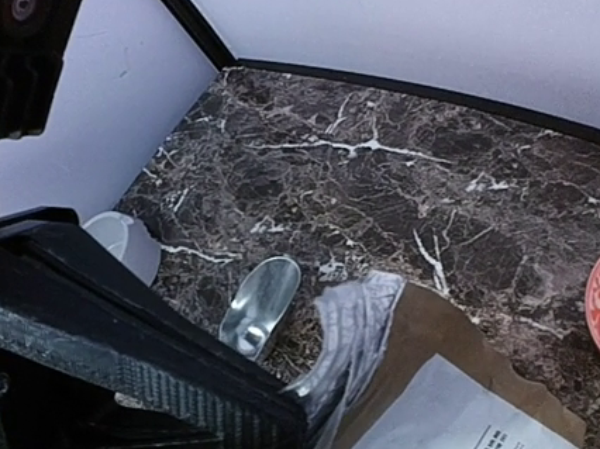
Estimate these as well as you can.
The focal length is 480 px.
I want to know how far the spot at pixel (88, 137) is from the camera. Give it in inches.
The spot at pixel (88, 137) sits about 27.5 inches away.

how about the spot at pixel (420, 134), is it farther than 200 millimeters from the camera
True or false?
true

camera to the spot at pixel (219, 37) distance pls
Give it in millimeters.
The depth is 787 millimeters.

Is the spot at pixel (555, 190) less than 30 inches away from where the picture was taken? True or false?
true

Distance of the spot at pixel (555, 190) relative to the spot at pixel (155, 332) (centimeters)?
44.3 centimeters

